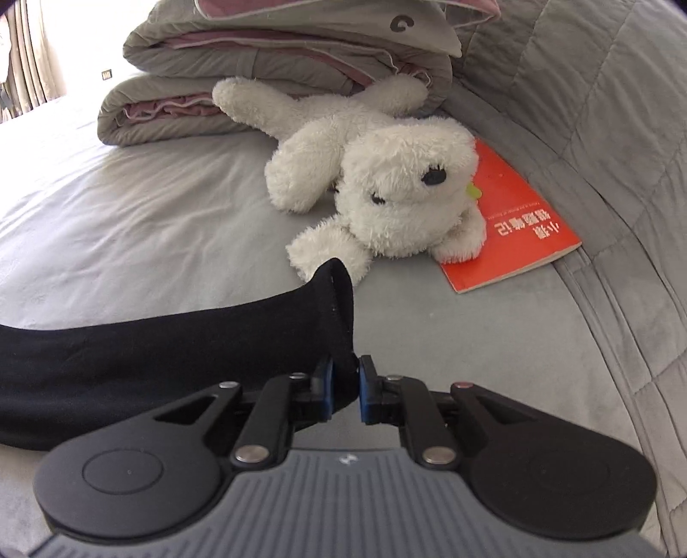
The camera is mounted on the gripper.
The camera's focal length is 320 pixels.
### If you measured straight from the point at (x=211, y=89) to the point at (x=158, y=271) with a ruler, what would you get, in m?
0.314

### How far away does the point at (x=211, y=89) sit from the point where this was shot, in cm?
38.9

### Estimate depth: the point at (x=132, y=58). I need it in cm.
29.9

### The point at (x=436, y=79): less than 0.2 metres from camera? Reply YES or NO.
NO

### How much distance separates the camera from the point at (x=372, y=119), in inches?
11.6

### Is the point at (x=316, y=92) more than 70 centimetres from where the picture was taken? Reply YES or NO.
NO

